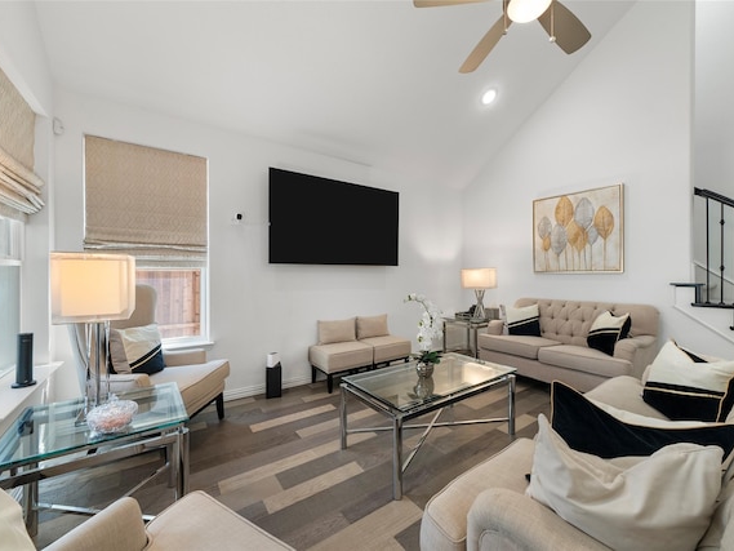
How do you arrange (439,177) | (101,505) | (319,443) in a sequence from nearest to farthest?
(101,505), (319,443), (439,177)

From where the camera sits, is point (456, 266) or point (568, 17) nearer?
point (568, 17)

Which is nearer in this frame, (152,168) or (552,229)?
(152,168)

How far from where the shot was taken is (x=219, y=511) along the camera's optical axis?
45.4 inches

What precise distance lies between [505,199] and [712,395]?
11.6 ft

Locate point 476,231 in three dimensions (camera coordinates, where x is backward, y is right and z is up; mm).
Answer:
(-4993, 1700, 675)

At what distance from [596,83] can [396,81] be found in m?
2.41

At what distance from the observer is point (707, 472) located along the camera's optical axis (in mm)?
689

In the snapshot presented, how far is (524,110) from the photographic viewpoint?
13.7 ft

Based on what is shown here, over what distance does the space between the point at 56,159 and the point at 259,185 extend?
4.99ft

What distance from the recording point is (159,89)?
274 cm

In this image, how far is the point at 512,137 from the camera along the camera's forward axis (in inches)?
178

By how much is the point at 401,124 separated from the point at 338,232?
4.75 ft

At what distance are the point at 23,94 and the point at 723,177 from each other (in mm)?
6041

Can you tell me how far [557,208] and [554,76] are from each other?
157 centimetres

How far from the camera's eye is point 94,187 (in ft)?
8.77

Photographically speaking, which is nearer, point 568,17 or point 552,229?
point 568,17

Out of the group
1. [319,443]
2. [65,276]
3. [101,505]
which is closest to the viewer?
[65,276]

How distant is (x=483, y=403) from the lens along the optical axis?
3012 mm

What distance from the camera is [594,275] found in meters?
3.74

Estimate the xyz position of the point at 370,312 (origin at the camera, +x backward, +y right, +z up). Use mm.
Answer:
(-4226, 60, -484)

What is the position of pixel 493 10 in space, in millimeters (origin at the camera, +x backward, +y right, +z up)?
(-2961, 1163, 2417)

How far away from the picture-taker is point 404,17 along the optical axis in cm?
276
